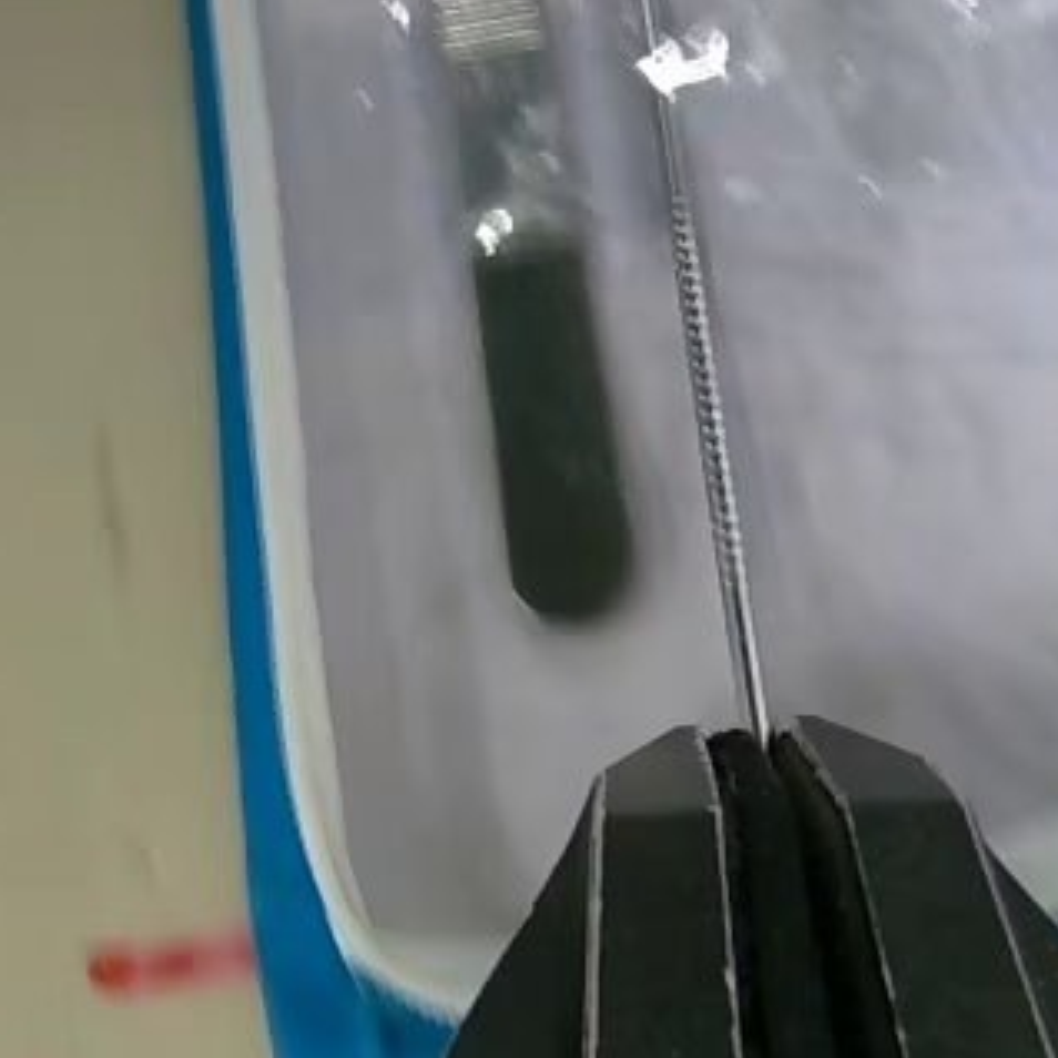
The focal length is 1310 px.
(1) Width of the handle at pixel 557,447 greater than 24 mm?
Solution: no
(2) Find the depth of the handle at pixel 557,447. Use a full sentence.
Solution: The image puts the handle at pixel 557,447 at a depth of 125 mm.
